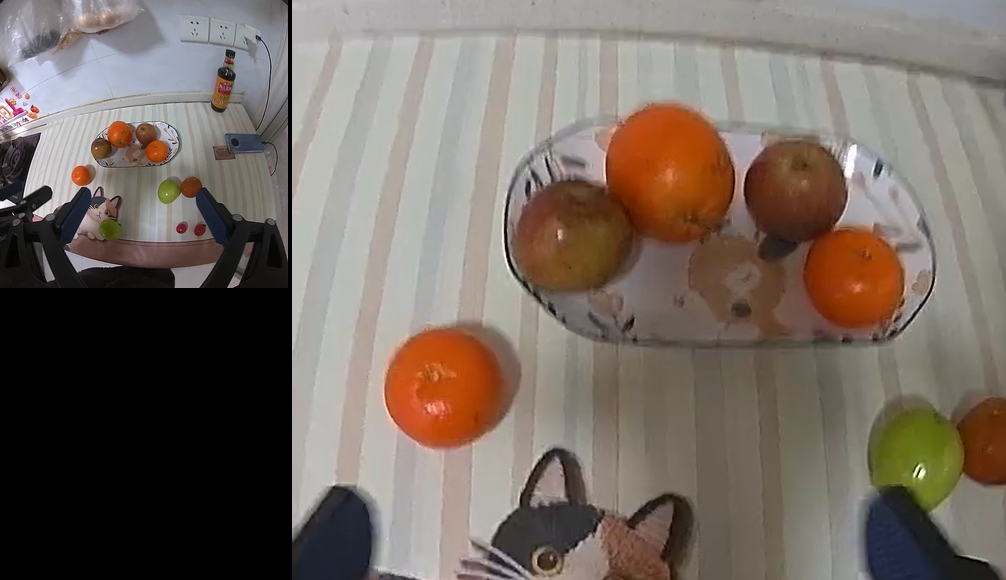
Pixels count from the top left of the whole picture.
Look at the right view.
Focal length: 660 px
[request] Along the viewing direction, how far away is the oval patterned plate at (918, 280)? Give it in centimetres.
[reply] 40.3 centimetres
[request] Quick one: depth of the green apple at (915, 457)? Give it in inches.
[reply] 13.0 inches
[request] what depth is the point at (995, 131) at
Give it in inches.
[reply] 20.2 inches
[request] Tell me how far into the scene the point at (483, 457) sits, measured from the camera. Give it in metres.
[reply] 0.345 metres
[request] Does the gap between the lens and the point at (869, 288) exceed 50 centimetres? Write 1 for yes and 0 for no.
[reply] 0
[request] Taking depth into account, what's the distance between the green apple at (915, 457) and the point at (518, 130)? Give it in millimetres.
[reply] 331 millimetres
